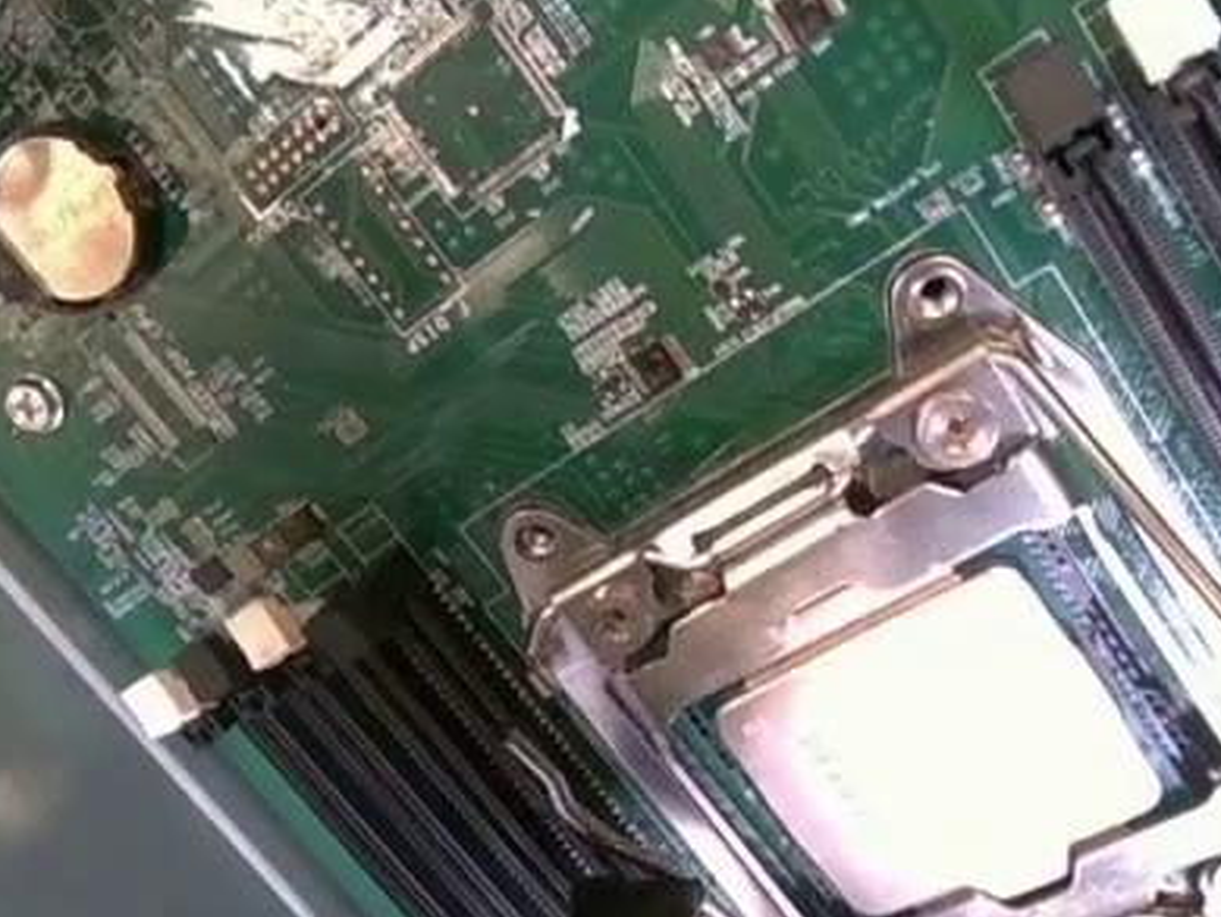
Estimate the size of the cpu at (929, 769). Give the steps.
Real span ≈ 4.2 cm
Edges: (799, 841), (1097, 679)
Apparent span = √((1097 - 799)² + (841 - 679)²) = 339 px
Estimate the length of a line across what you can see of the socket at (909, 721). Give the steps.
Real span ≈ 7.7 cm
Edges: (698, 862), (1190, 535)
Apparent span = √((1190 - 698)² + (862 - 535)²) = 591 px
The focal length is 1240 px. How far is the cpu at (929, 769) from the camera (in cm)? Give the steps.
Depth = focal length × real span / apparent span = 1240 × 4.2 / 339 = 15.4 cm
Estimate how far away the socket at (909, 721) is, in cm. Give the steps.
Depth = focal length × real span / apparent span = 1240 × 7.7 / 591 = 16.2 cm
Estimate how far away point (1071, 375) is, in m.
0.135
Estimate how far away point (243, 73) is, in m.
0.143
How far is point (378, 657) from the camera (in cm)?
16.7
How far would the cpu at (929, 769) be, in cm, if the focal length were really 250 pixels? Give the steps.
Depth = focal length × real span / apparent span = 250 × 4.2 / 339 = 3.1 cm
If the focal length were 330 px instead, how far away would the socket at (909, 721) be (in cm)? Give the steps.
Depth = focal length × real span / apparent span = 330 × 7.7 / 591 = 4.3 cm
